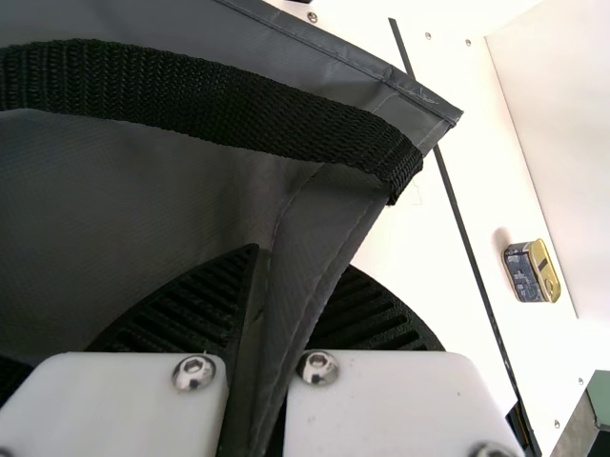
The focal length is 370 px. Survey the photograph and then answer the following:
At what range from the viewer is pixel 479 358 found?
501 mm

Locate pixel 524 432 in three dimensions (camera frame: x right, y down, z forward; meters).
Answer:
(0.316, 0.303, 0.530)

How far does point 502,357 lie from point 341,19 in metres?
0.522

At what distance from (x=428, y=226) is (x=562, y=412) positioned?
16.47 inches

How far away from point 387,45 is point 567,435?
678mm

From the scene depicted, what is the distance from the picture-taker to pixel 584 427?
2.103ft

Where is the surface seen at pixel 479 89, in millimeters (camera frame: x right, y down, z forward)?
(317, -241, 669)

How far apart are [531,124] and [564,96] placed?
68 mm

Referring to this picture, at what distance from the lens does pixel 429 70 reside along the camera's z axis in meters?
0.578

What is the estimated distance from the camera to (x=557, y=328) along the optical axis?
0.653 metres

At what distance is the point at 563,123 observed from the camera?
2.190ft

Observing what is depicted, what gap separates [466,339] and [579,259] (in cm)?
37.6

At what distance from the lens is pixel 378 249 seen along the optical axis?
427mm

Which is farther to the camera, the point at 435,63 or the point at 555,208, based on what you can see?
the point at 555,208

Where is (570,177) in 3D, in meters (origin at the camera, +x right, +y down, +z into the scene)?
(0.488, -0.083, 0.676)

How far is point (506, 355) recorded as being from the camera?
542mm

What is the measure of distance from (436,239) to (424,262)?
1.74 inches

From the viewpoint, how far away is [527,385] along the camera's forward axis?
22.01 inches

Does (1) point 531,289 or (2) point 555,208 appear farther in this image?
(2) point 555,208

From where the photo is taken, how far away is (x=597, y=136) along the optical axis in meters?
0.635
